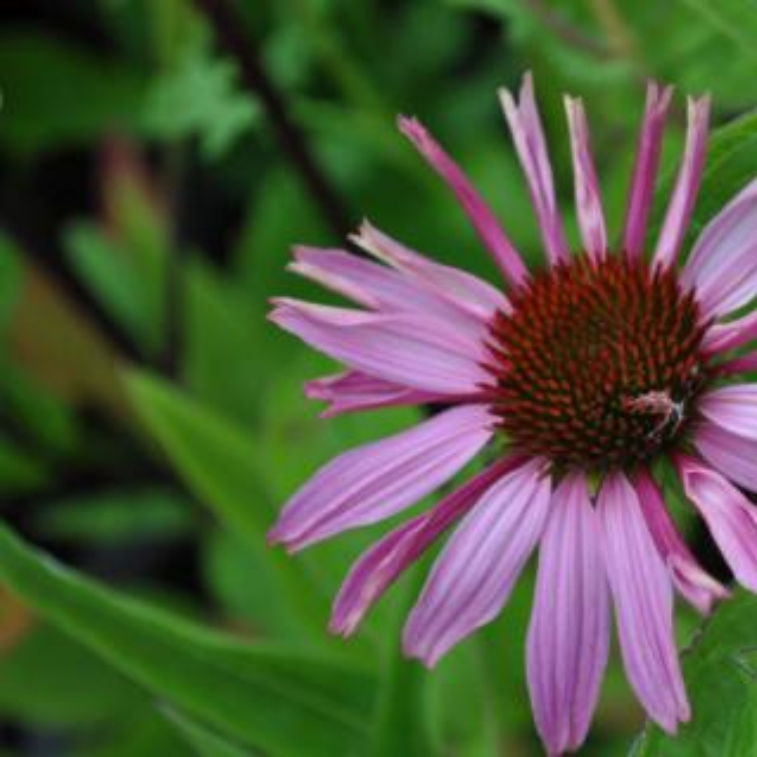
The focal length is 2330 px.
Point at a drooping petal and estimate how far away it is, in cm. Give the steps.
Position in the image: (641, 603)
Edge pixels: (613, 473), (670, 732)
Size in the image = √((670 − 613)² + (732 − 473)²) = 265 px
True size ≈ 3.3 cm
Distance from the camera = focal length × true size / size in the image = 2330 × 3.3 / 265 = 29.0 cm
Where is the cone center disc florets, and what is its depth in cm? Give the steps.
Position in the image: (596, 364)
Edge pixels: (511, 442), (682, 290)
Size in the image = √((682 − 511)² + (442 − 290)²) = 229 px
True size ≈ 3.1 cm
Distance from the camera = focal length × true size / size in the image = 2330 × 3.1 / 229 = 31.5 cm
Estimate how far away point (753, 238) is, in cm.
30.5
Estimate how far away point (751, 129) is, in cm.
30.9
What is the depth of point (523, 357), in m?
0.33
